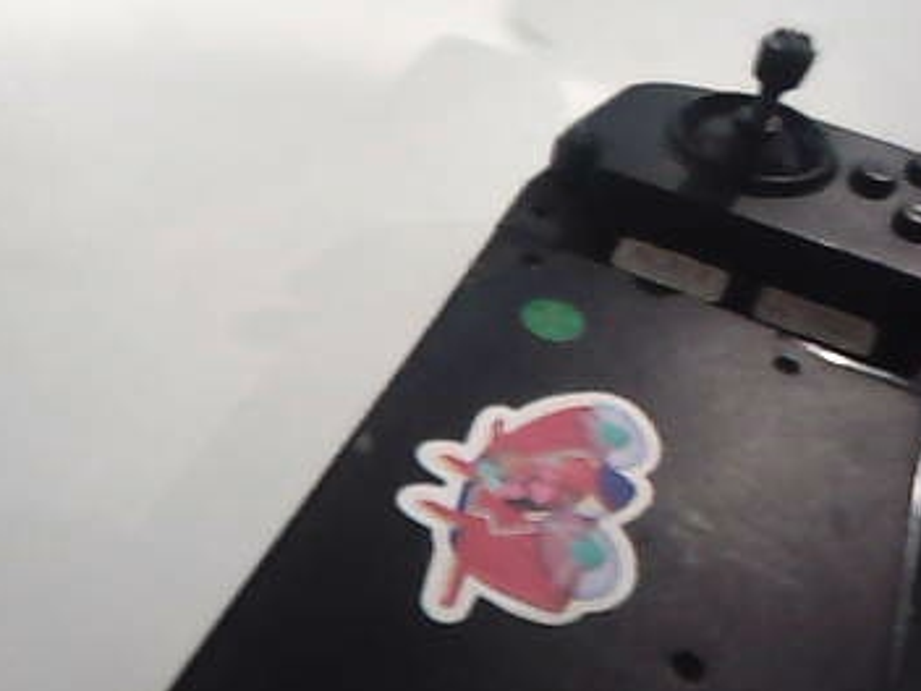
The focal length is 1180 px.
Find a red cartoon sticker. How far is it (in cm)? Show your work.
Pixel: (535, 503)
Edge pixels: (401, 509), (644, 509)
Size in pixels = 644 - 401 = 243 px
Real size: about 3.5 cm
Distance = focal length * real size / size in pixels = 1180 * 3.5 / 243 = 17.0 cm
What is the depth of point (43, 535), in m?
0.17
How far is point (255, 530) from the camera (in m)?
0.18
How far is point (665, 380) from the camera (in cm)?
18.7
